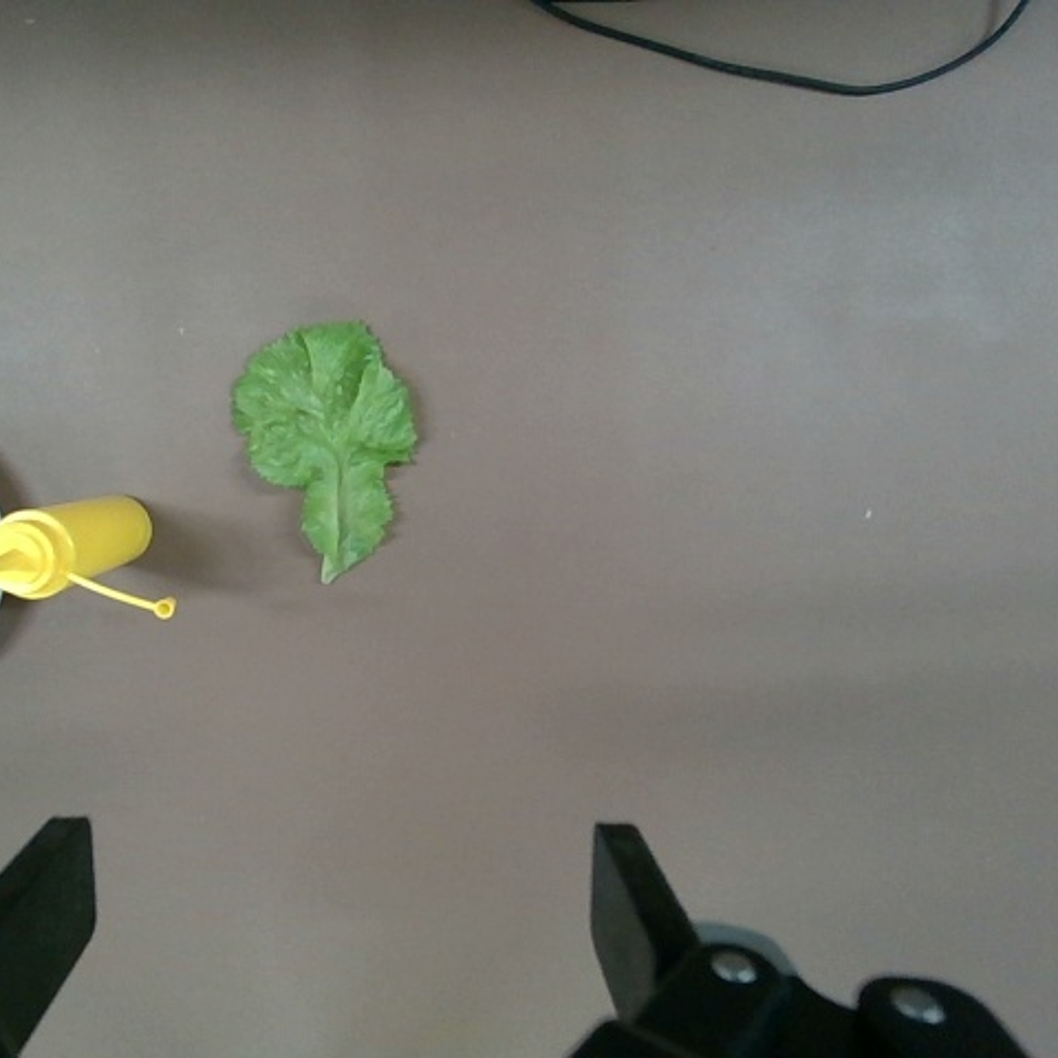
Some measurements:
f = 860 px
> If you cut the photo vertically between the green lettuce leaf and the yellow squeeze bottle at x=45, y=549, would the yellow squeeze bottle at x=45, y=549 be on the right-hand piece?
no
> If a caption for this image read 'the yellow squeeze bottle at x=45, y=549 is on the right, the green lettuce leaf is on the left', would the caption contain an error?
yes
